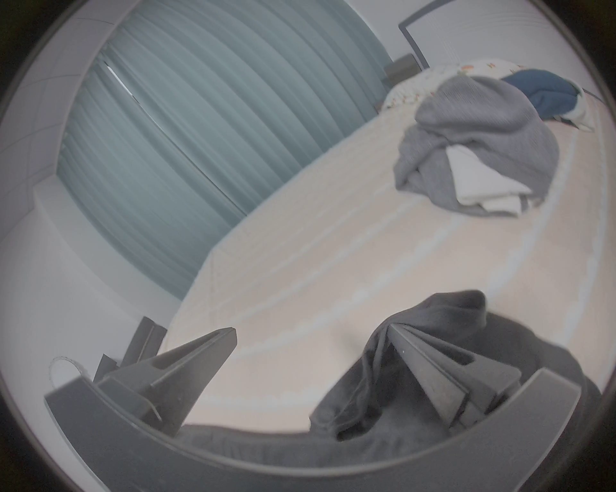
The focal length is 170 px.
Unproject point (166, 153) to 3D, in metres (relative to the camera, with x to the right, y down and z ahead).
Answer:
(-1.119, -0.729, 0.955)

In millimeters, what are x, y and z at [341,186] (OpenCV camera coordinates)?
(85, -149, 400)

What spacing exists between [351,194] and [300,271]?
19.6 centimetres

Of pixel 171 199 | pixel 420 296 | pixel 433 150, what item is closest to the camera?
pixel 420 296

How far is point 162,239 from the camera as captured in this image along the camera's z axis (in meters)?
1.362

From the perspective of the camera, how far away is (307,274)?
25.9 centimetres

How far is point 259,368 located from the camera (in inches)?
7.30

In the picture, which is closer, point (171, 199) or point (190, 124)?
point (190, 124)

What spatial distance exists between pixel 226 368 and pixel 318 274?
0.221 metres

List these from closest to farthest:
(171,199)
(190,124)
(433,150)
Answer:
(433,150), (190,124), (171,199)

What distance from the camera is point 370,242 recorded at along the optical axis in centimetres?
21.6

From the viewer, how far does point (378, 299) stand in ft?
0.519

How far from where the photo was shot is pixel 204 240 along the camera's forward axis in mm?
1408

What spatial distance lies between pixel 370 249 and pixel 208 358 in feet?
0.662

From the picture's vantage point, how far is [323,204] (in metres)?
0.392

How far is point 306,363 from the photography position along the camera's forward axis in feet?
0.512

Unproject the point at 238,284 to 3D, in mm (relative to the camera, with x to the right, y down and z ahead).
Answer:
(-179, 99, 405)

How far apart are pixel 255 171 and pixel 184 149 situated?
601 mm

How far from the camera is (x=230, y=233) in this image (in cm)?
107.4

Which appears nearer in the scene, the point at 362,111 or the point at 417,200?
the point at 417,200

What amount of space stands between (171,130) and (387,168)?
59.02 inches

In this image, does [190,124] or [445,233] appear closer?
[445,233]

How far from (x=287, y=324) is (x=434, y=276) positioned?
184mm
